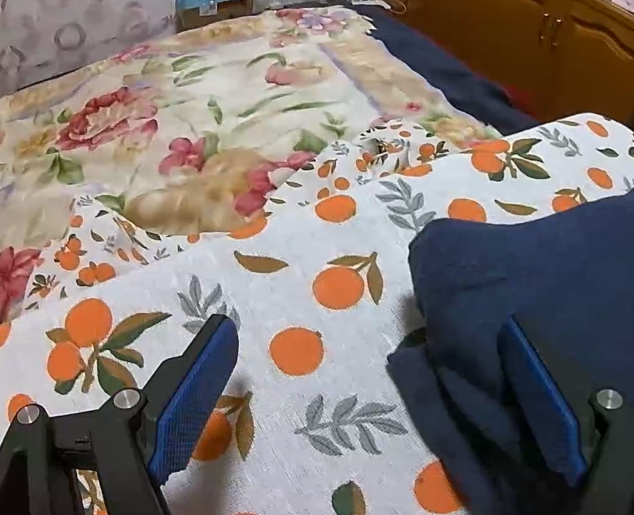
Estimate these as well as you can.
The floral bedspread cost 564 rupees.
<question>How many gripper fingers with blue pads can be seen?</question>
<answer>Two</answer>
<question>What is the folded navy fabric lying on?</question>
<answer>The navy fabric is lying on a white cloth printed with oranges and leaves.</answer>
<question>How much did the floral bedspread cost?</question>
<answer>564 rupees</answer>
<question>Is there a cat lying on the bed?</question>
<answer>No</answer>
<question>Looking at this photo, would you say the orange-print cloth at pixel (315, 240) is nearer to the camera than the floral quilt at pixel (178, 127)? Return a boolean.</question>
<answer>True</answer>
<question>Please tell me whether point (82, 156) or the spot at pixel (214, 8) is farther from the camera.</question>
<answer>The spot at pixel (214, 8).</answer>
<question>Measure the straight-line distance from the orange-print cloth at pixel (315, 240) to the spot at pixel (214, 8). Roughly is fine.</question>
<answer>1537 mm.</answer>
